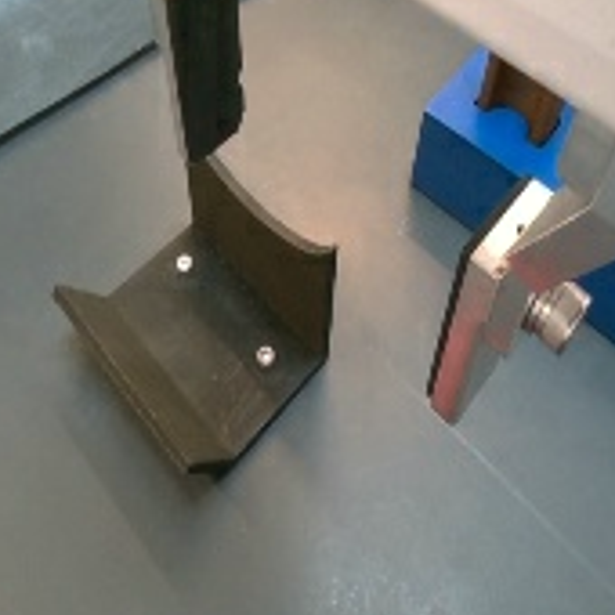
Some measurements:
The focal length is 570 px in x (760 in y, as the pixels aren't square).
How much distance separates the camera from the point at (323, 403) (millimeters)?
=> That's 328 mm.
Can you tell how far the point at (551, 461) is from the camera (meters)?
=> Around 0.315 m.
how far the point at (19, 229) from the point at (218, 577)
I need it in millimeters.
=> Roughly 234 mm.
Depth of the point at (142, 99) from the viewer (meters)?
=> Around 0.455 m.
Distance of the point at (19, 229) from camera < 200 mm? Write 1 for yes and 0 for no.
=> 0
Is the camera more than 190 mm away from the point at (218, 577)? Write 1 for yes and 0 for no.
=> 1
